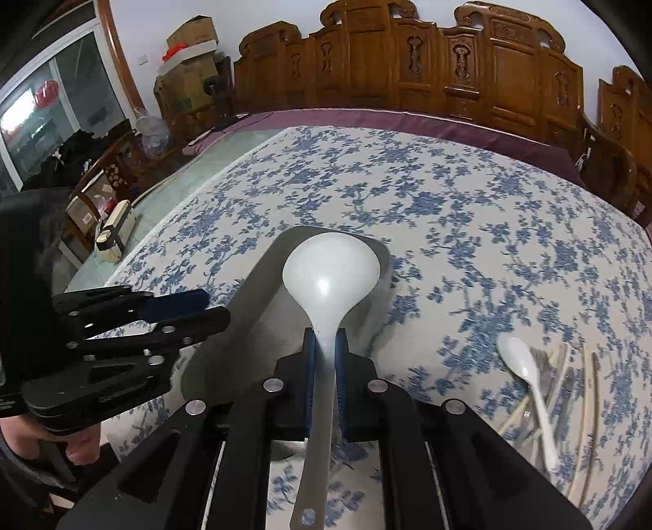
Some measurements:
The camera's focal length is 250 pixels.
The spot at <307, 202> is at a depth of 0.386 m.
Depth comparison of the spot at <149, 142> and the spot at <263, 140>: the farther is the spot at <149, 142>.
The camera sees the spot at <274, 484> at a depth of 0.155 m.
The depth of the spot at <254, 98> exceeds that of the spot at <333, 128> by 0.786 m.
Measured from the camera, the spot at <306, 107> is 1.235 m away.
